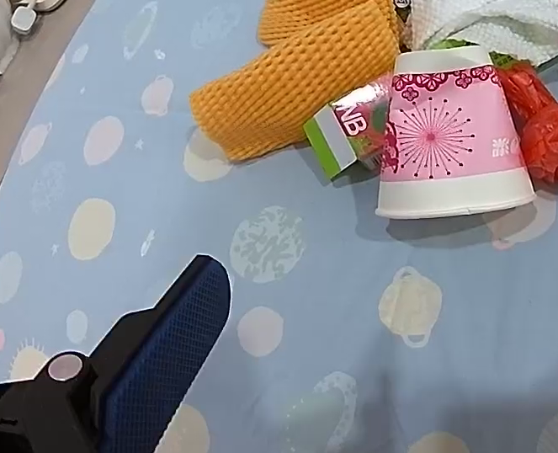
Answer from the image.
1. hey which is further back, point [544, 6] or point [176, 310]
Between point [544, 6] and point [176, 310], the one lying at greater depth is point [544, 6].
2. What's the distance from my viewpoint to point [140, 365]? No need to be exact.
Seen from the camera, point [140, 365] lies at a depth of 0.09 m.
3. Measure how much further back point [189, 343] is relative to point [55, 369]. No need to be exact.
The difference in camera distance, point [189, 343] minus point [55, 369], is 0.02 m.
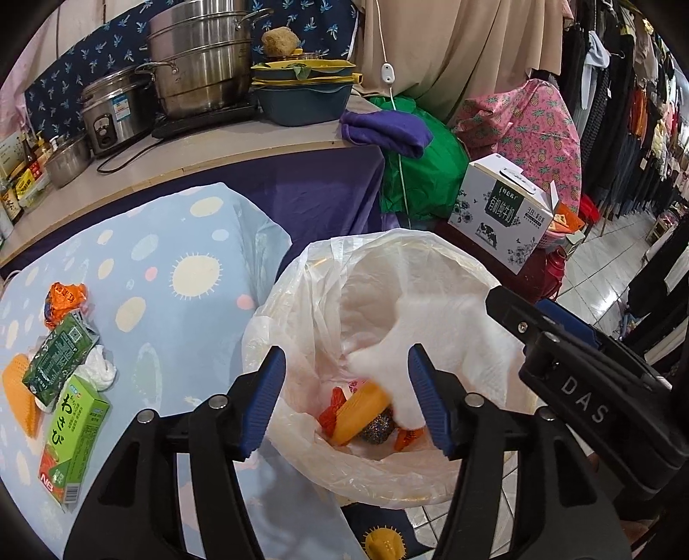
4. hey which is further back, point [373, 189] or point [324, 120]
Between point [373, 189] and point [324, 120], the one lying at greater depth is point [373, 189].
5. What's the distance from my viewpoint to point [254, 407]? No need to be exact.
Seen from the camera, point [254, 407] lies at a depth of 0.08 m.
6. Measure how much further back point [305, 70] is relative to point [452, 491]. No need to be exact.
The difference in camera distance, point [305, 70] minus point [452, 491], is 0.25 m.
